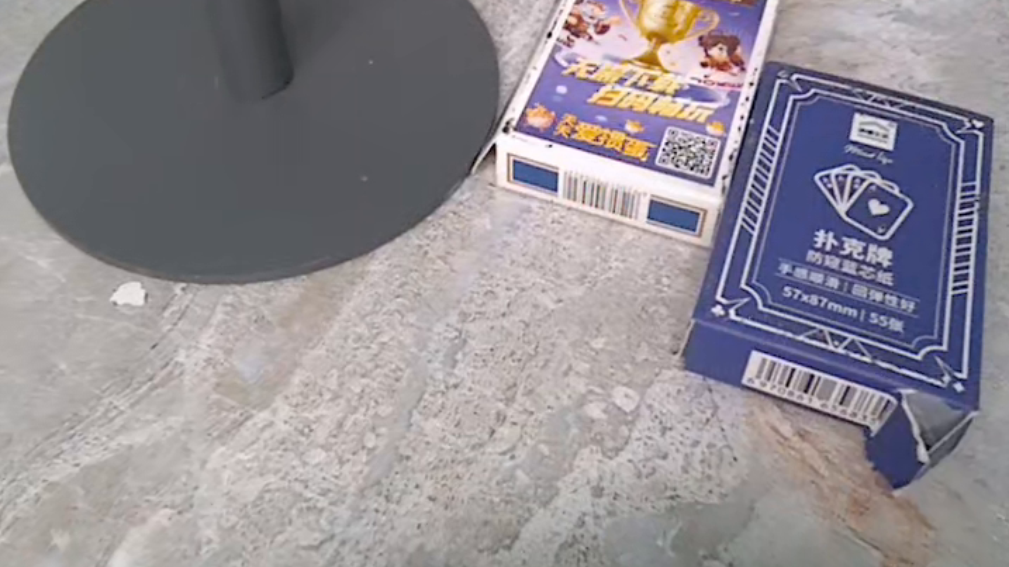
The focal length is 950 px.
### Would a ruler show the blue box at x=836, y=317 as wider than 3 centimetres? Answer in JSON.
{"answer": true}

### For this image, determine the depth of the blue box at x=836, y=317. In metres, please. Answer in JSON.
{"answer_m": 0.212}

